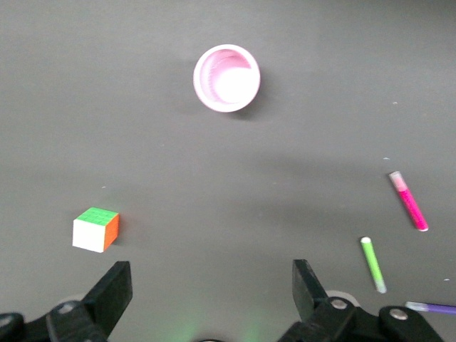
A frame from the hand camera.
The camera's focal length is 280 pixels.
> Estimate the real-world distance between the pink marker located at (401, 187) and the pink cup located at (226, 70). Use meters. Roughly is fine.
About 0.37 m
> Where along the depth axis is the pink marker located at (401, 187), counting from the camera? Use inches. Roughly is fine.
About 19 in
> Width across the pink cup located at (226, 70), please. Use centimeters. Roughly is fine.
About 9 cm
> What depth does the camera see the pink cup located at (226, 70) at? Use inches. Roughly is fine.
About 18 in
